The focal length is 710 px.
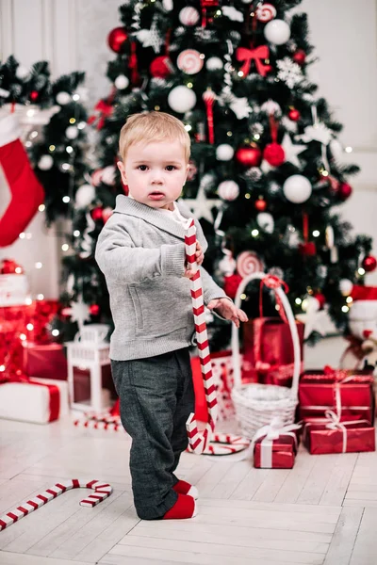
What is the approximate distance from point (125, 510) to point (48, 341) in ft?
5.75

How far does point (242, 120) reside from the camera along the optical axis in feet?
9.98

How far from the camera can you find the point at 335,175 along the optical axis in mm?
3166

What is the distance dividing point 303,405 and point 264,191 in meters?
0.92

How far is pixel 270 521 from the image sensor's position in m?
1.80

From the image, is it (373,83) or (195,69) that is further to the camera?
(373,83)

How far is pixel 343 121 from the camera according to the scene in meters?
4.37

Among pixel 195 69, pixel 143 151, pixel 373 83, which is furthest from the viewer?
pixel 373 83

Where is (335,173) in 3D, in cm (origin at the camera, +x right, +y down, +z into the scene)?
(65, -48, 316)

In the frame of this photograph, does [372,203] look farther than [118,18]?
Yes

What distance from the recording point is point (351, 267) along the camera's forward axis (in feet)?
10.5

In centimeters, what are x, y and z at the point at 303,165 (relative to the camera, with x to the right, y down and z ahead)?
(49, -50, 301)

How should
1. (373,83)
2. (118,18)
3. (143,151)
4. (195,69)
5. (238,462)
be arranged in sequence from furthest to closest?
(373,83) → (118,18) → (195,69) → (238,462) → (143,151)

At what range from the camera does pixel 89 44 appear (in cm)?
367

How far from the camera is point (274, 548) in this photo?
1640mm

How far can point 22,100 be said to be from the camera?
3357mm

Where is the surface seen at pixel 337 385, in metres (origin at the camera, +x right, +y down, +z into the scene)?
(0.53, 0.37, 2.53)

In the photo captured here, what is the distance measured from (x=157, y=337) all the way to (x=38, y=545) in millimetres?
575

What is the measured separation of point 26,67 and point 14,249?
0.94 meters

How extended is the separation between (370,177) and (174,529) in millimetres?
3115

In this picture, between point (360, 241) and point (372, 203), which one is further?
point (372, 203)

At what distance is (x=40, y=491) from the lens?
2.07 m

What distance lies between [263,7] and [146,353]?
1800 mm
